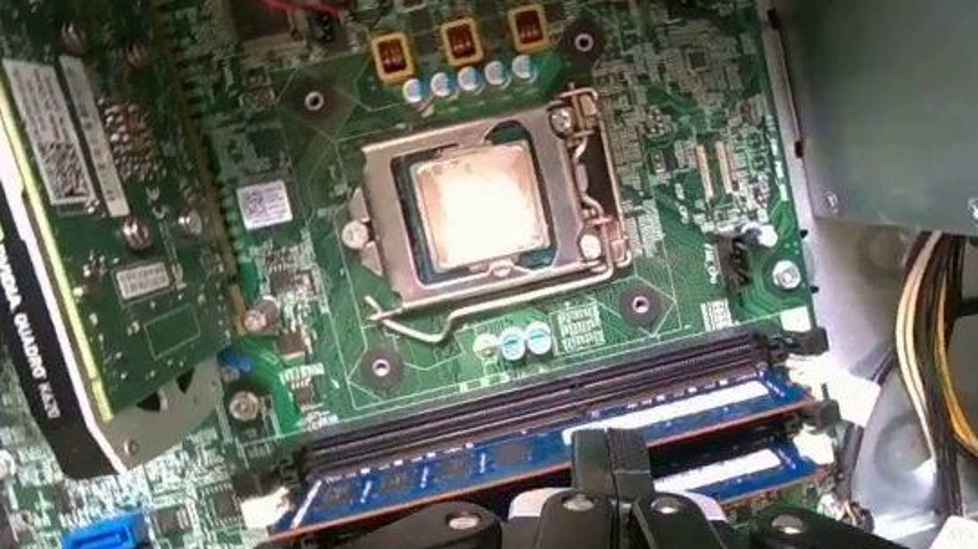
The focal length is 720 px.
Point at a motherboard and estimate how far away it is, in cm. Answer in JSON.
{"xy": [379, 93], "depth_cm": 19.3}
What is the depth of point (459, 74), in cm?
18.7
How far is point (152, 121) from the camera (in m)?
0.16
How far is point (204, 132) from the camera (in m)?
0.19
